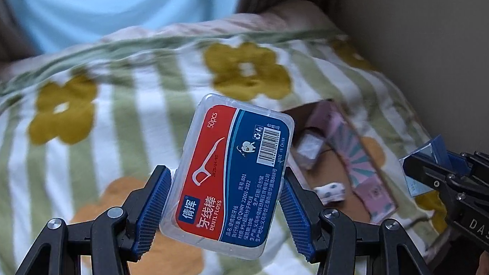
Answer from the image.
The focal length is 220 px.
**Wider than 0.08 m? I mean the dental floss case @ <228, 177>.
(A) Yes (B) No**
(B)

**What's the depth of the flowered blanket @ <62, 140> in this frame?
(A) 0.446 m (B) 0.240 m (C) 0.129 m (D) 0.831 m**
(A)

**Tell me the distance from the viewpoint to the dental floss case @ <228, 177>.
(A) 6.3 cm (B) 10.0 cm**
(B)

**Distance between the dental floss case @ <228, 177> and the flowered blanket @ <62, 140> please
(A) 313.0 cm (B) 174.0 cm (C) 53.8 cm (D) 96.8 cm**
(C)

